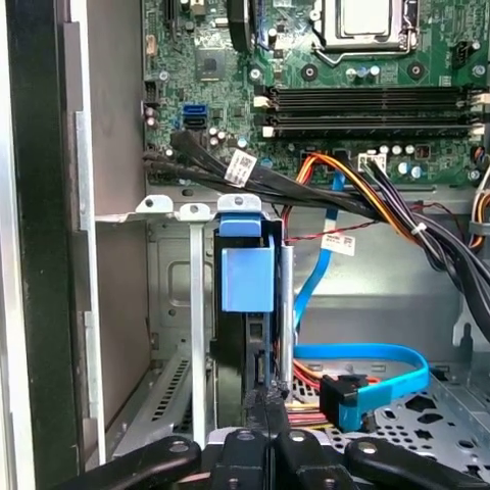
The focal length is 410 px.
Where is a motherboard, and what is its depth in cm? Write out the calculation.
Position in the image: (281, 81)
Edges: (145, 93), (488, 93)
Size in pixels = 488 - 145 = 343 px
Real size ≈ 23.4 cm
Depth = focal length · real size / size in pixels = 410 · 23.4 / 343 = 28.0 cm
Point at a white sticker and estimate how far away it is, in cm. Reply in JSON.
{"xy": [242, 163], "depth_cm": 22.5}
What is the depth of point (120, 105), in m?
0.252
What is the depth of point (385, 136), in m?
0.283
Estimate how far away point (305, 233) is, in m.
0.306
